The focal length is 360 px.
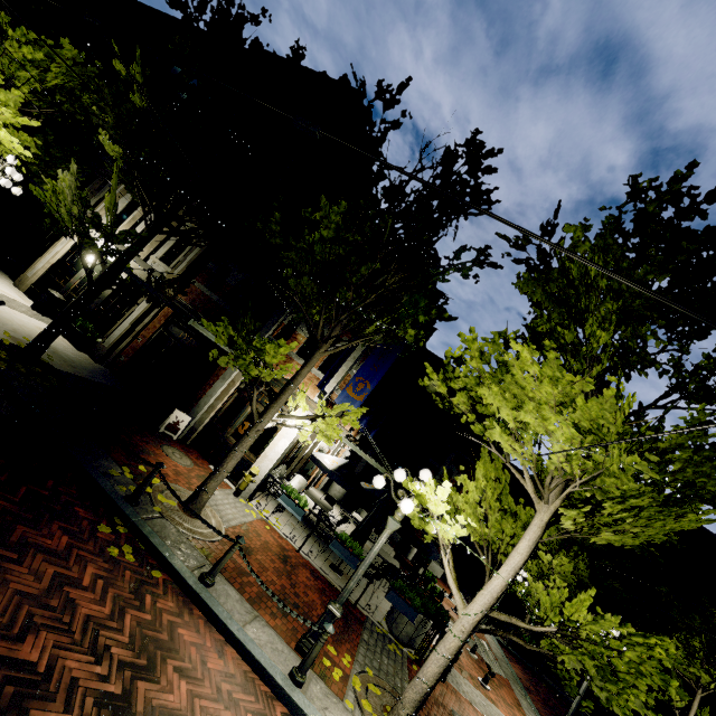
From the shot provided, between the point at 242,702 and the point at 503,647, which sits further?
the point at 503,647

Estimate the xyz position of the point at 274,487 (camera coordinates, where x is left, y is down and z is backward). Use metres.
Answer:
(2.54, 3.93, -10.90)

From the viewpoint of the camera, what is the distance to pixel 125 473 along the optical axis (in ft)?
23.2

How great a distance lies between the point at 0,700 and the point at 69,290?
14306 mm

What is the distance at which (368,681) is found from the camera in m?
6.59

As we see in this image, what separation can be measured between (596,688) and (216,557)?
6.44 m

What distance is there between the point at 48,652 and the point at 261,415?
4.91 meters

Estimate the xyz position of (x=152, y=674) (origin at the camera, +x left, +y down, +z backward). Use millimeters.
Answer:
(2323, 3576, -4051)

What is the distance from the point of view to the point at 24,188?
1576 centimetres

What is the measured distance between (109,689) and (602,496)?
645 centimetres

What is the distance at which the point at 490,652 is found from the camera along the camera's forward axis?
1198cm

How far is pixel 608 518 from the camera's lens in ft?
17.3

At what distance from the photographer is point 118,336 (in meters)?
12.5

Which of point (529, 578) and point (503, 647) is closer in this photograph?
point (503, 647)

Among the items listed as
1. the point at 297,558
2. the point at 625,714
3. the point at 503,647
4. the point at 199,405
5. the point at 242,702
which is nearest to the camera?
the point at 242,702

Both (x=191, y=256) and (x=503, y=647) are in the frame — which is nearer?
(x=191, y=256)

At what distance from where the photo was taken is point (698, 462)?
17.2 feet

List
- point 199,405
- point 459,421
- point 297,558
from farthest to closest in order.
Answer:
1. point 459,421
2. point 199,405
3. point 297,558

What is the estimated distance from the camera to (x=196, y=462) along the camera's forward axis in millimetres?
10570

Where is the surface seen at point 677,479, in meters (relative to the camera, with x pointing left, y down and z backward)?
(-4.92, 1.87, -5.51)

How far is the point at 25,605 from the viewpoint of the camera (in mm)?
3744

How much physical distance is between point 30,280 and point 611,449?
18765 mm

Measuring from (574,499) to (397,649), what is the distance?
18.5 ft
